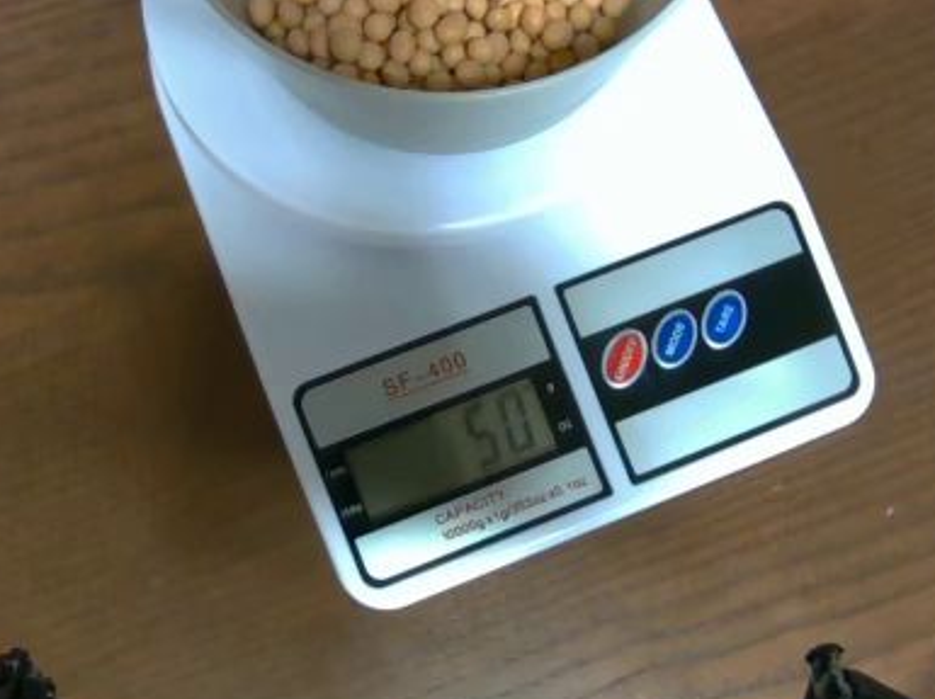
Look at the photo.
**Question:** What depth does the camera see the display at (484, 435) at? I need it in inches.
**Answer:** Maybe 8 inches.

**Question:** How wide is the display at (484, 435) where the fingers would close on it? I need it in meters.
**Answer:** 0.02 meters

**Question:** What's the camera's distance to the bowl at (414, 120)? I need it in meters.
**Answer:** Its depth is about 0.17 meters.

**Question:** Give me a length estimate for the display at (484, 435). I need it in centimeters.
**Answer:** I'd guess 5 centimeters.

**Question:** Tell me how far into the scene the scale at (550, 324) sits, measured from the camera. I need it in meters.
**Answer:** Around 0.21 meters.

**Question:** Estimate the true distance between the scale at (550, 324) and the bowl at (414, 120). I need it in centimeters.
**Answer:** Approximately 6 centimeters.

